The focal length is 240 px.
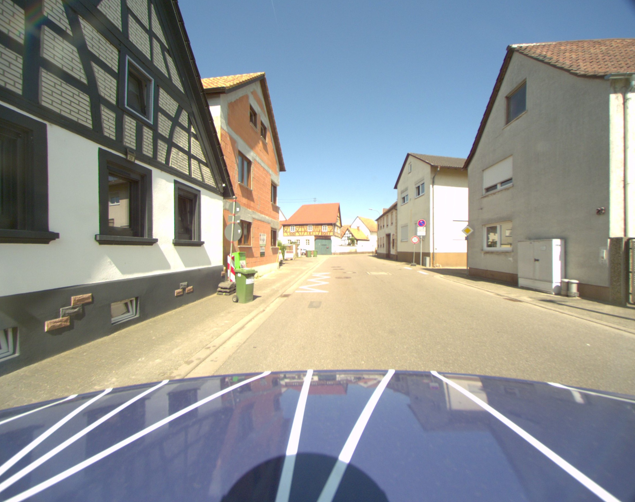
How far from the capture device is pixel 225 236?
30.2 ft

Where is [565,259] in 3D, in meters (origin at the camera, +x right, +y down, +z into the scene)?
(7.66, 0.27, 7.68)

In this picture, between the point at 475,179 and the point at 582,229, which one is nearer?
the point at 582,229

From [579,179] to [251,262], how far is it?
12.1 m

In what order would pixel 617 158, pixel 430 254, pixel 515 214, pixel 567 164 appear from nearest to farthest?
1. pixel 617 158
2. pixel 567 164
3. pixel 515 214
4. pixel 430 254

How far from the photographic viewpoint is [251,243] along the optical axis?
38.3 ft

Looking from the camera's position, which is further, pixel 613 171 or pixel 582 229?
pixel 582 229

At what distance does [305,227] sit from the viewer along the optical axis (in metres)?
49.8

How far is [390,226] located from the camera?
30.5 m

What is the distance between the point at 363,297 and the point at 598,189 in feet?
22.9

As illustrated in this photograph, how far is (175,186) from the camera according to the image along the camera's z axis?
5.68 meters

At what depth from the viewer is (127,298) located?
14.1ft

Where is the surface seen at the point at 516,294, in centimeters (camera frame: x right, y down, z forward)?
(704, 153, 878)

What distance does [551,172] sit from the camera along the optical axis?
825cm

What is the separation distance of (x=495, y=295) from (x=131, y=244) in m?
10.8

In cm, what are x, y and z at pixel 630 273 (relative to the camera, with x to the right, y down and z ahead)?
(773, 55, 620)

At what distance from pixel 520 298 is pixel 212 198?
34.3 ft

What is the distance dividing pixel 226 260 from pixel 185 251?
3.19 metres

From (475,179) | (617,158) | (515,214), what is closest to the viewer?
(617,158)

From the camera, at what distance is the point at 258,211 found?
12506 millimetres

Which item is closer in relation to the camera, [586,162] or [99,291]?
[99,291]

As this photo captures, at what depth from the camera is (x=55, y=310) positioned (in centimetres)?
322

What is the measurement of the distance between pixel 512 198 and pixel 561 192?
220cm
